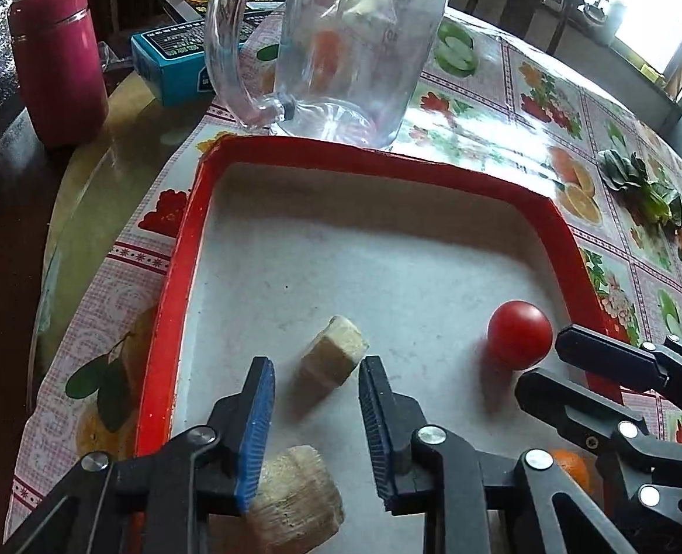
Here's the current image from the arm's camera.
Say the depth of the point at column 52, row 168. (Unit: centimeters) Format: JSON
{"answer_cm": 20.3}

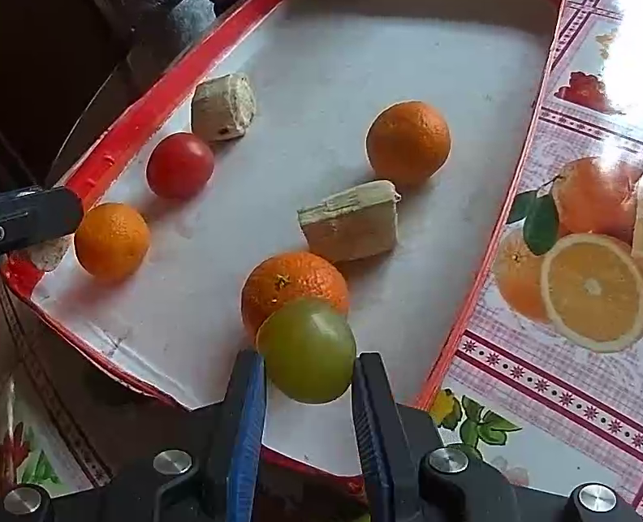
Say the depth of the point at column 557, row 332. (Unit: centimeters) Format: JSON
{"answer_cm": 15.5}

